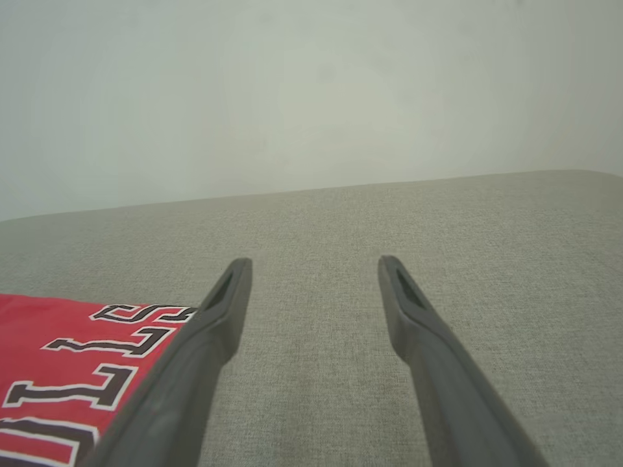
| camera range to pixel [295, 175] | 601mm. |
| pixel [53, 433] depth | 137mm. |
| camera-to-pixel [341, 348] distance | 195mm. |
